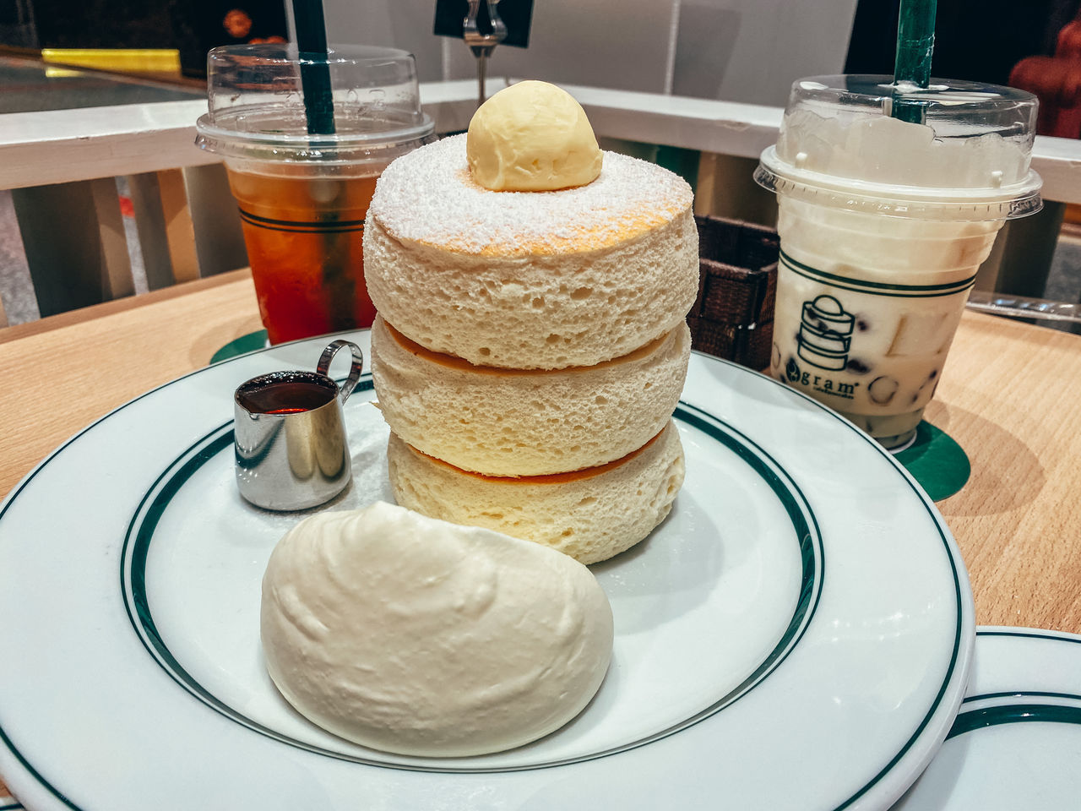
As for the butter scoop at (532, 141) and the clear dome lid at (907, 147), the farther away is the clear dome lid.
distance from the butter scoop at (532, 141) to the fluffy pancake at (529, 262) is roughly 41 mm
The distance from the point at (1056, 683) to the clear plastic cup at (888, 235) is 156 mm.
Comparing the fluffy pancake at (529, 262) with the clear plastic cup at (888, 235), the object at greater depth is the clear plastic cup.
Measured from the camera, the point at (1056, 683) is 267 mm away.
